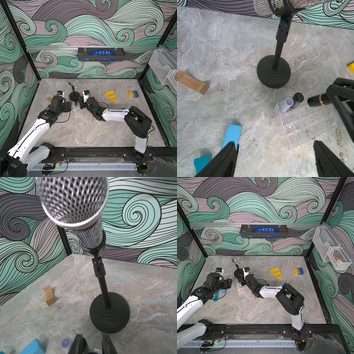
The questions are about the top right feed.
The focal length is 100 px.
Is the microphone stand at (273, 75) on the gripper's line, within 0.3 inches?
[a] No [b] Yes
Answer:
[a] No
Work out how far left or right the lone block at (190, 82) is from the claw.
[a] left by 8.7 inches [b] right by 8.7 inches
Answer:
[a] left by 8.7 inches
